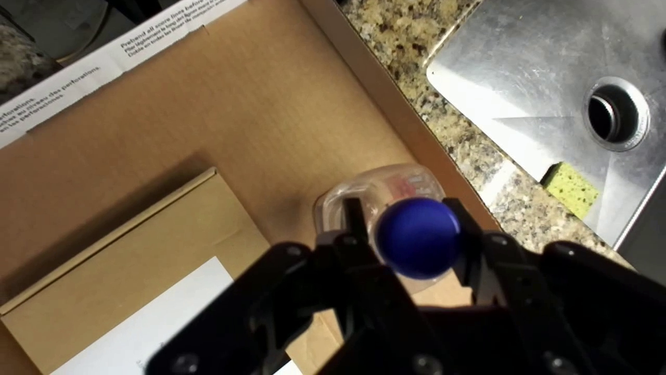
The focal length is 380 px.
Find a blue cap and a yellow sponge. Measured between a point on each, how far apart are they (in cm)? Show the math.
Blue cap: at (417, 240), depth ≈ 14.5 cm
Yellow sponge: at (570, 188), depth ≈ 52.1 cm
Difference across the image ≈ 29.0 cm
Depth difference = 52.1 - 14.5 = 37.6 cm
Total distance = sqrt(difference across the image^2 + depth difference^2) = sqrt(29.0^2 + 37.6^2) = 47.5 cm
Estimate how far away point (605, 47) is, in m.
0.578
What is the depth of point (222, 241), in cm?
27.2
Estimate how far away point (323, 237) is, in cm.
13.7
